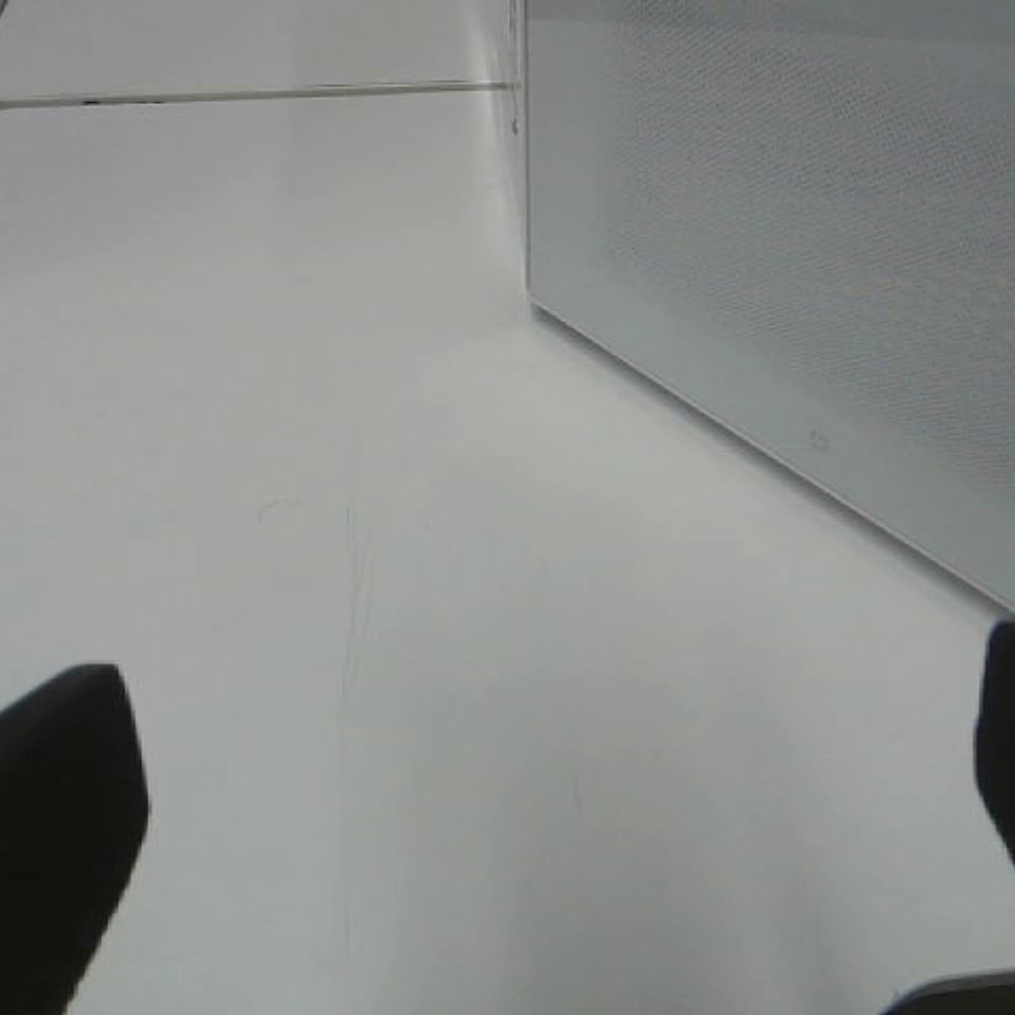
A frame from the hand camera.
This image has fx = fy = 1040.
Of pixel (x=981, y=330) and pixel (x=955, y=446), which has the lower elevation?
pixel (x=955, y=446)
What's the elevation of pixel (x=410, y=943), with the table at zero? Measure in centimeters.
0.0
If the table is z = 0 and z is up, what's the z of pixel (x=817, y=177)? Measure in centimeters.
15.5
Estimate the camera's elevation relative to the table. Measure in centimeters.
36.6
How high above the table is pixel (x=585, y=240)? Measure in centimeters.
6.8
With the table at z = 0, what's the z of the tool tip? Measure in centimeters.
25.4
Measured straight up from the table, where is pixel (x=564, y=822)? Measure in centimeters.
0.0
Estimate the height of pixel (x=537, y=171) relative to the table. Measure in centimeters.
9.0
